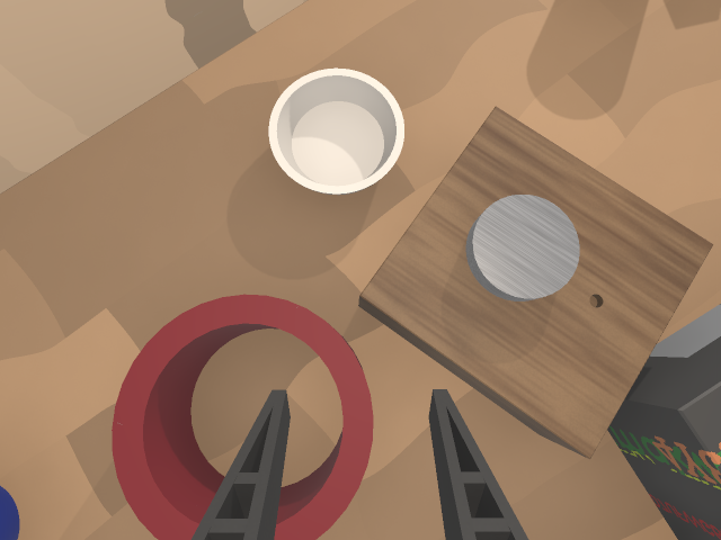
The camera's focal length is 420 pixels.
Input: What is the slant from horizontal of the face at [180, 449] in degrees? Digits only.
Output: 90
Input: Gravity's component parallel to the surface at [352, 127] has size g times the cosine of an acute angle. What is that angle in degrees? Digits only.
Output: 90
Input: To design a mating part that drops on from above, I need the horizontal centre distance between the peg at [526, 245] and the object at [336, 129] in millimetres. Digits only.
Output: 103
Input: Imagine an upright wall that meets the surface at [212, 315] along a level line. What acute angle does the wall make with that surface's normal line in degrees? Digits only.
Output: 0
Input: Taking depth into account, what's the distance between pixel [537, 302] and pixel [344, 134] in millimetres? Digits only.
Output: 131
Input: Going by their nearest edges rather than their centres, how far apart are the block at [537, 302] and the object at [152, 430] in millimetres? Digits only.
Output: 17
